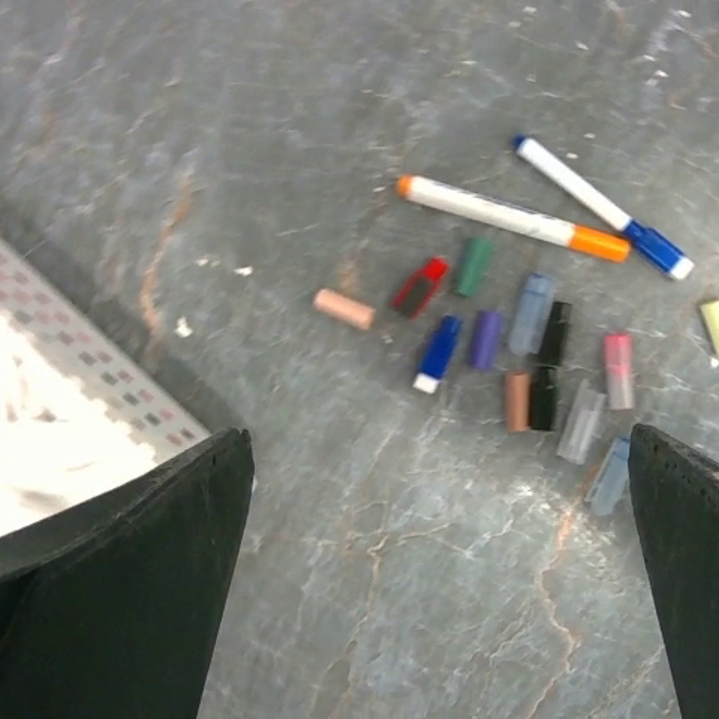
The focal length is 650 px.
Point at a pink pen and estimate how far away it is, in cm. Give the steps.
Pixel: (619, 363)
Edges: (617, 334), (620, 409)
Apparent size = sqrt((620 - 617)**2 + (409 - 334)**2) = 75 px
Physical size ~ 3.9 cm
Depth = focal length * physical size / apparent size = 650 * 3.9 / 75 = 33.8 cm
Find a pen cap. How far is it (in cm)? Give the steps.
Pixel: (587, 405)
Edges: (569, 460), (595, 389)
Apparent size = sqrt((595 - 569)**2 + (460 - 389)**2) = 76 px
Physical size ~ 4.0 cm
Depth = focal length * physical size / apparent size = 650 * 4.0 / 76 = 34.2 cm
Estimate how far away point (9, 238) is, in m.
0.357
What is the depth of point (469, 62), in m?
0.335
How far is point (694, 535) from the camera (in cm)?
10.8
